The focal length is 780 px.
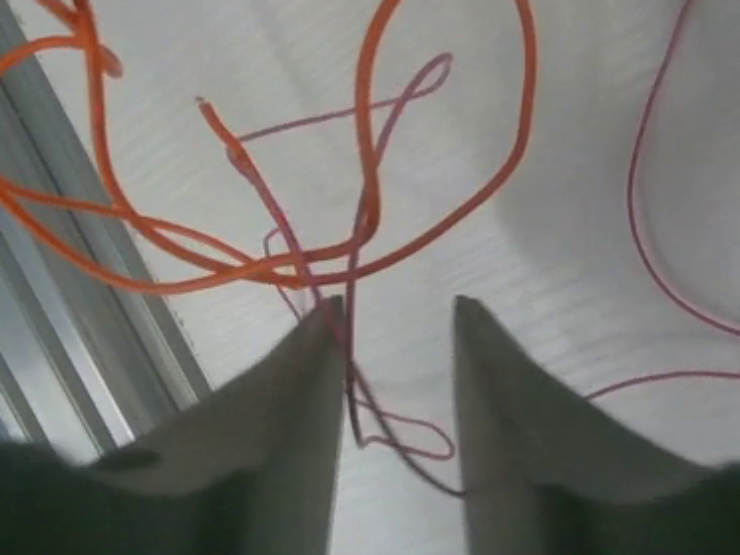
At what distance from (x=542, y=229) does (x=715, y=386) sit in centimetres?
5.5

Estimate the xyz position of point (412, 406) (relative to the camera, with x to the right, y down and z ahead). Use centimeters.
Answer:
(1.2, 3.5, 21.6)

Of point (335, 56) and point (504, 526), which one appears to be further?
point (335, 56)

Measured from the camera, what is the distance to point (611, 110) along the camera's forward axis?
0.567 ft

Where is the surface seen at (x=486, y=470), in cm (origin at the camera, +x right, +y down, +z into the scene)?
(1.4, 2.2, 9.0)

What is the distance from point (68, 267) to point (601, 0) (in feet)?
0.612

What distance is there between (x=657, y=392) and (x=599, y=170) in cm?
5.6

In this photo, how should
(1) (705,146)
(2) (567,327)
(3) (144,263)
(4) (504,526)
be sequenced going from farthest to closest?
(3) (144,263) > (2) (567,327) > (1) (705,146) > (4) (504,526)

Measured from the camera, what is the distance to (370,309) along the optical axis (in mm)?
213

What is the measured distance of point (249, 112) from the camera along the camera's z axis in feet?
0.697

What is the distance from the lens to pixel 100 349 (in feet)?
0.858

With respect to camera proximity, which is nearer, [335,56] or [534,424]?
[534,424]

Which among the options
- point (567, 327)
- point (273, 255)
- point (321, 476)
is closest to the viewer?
point (321, 476)

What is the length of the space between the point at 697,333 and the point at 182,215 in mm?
145

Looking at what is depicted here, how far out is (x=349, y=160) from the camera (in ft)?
0.668

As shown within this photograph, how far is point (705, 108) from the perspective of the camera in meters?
0.165

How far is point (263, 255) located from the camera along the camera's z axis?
0.732 feet

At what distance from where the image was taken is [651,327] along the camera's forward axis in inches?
7.18

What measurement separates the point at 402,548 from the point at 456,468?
34 millimetres

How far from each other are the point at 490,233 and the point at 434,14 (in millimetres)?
55

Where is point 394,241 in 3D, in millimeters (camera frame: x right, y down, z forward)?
(7, -10, 205)

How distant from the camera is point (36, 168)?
0.251m

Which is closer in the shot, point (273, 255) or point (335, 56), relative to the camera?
point (335, 56)
